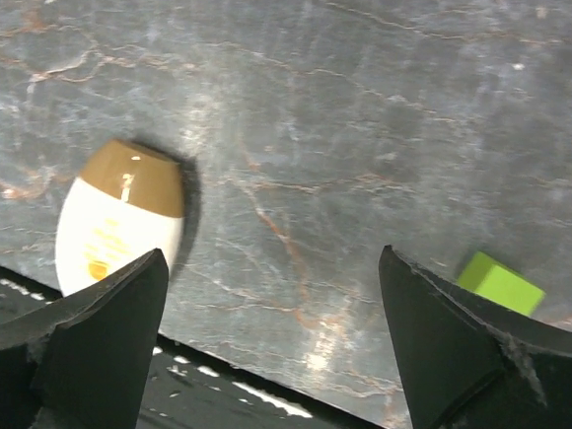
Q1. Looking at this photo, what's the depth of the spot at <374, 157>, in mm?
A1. approximately 207 millimeters

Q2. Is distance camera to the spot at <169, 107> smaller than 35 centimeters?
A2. yes

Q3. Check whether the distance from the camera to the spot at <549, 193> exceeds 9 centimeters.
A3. yes

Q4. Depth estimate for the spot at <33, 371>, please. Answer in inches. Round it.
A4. approximately 3 inches

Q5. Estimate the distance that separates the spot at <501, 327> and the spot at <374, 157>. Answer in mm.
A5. approximately 136 millimeters

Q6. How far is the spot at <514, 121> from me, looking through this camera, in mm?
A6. approximately 197 millimeters

